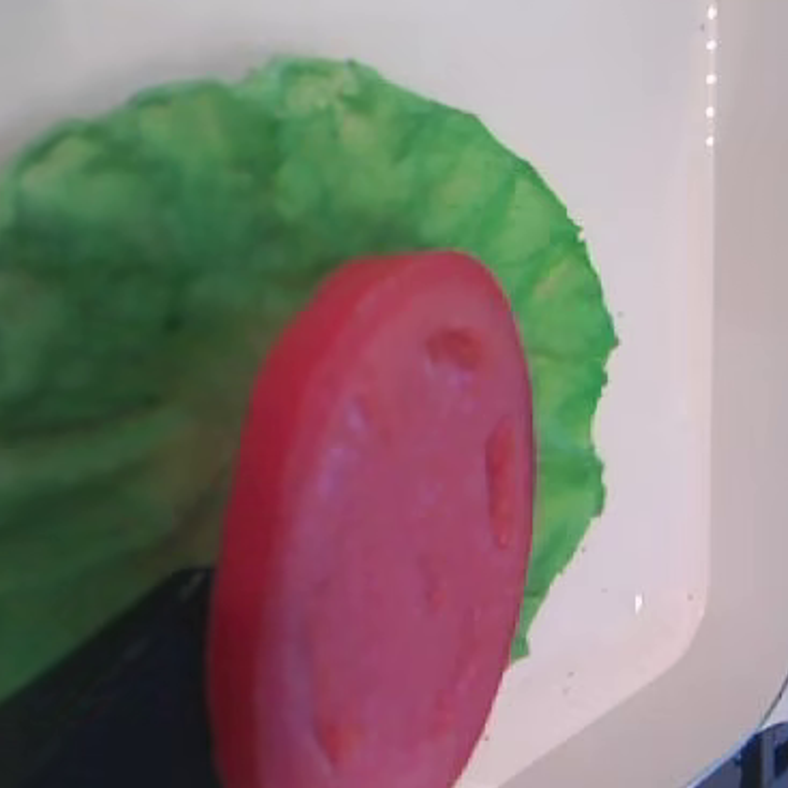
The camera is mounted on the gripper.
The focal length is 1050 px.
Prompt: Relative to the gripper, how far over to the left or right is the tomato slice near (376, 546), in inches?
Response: left: 0.7 in

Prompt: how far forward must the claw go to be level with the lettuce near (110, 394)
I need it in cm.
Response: 2.3 cm

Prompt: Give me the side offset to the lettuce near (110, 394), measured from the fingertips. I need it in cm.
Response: left: 5.3 cm

